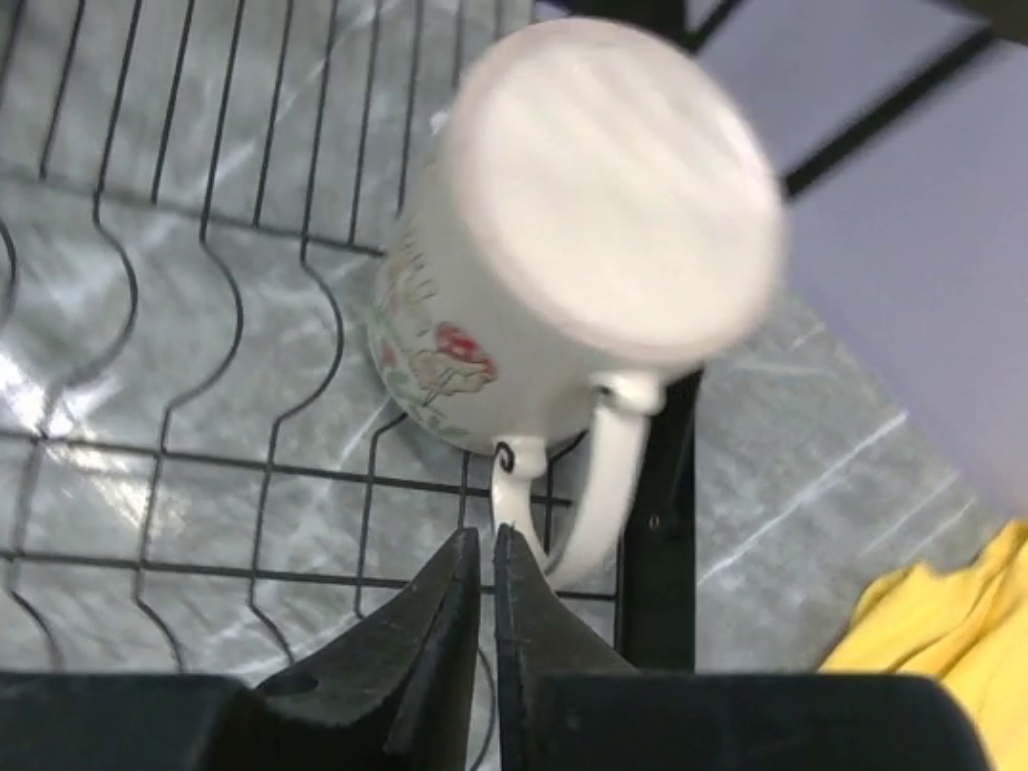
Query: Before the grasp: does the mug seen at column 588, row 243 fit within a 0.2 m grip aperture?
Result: yes
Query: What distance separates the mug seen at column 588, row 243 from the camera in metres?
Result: approximately 0.190 m
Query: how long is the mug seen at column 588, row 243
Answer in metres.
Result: approximately 0.139 m
